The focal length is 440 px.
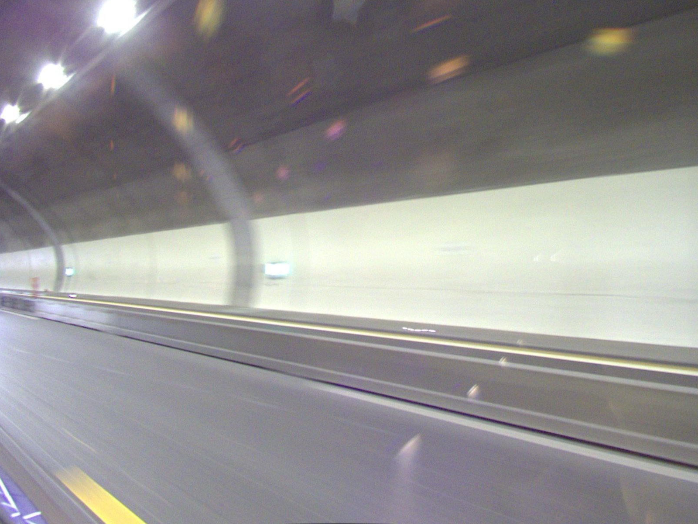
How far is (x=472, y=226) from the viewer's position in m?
9.90

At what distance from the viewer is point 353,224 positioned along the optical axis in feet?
39.7

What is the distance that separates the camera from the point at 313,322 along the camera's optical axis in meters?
10.9

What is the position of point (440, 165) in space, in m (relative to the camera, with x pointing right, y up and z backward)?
(2.08, 2.13, -9.95)

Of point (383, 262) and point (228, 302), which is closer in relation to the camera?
point (383, 262)

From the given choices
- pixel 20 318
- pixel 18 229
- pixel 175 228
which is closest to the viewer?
pixel 20 318

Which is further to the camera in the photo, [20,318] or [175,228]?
[175,228]

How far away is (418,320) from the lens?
34.7ft

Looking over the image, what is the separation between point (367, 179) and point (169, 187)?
9.35 metres

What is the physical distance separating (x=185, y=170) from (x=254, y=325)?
24.6 feet

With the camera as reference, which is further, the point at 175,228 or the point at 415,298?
the point at 175,228

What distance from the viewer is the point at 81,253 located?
25.9 meters

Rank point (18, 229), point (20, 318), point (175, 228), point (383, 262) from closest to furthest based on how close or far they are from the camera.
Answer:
1. point (383, 262)
2. point (20, 318)
3. point (175, 228)
4. point (18, 229)

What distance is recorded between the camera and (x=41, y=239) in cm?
2973

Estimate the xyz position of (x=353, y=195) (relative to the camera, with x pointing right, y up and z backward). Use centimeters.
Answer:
(12, 175, -1182)

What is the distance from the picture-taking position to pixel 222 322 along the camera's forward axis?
1125 cm

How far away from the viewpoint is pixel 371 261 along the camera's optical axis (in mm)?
11804

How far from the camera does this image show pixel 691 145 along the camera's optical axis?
7.19 meters

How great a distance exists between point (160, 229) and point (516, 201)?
15.4 m

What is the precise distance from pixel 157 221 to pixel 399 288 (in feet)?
41.0

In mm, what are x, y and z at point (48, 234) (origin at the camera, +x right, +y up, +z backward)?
(-19941, 1775, -28513)

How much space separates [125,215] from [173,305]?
719cm

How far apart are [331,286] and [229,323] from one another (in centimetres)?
312
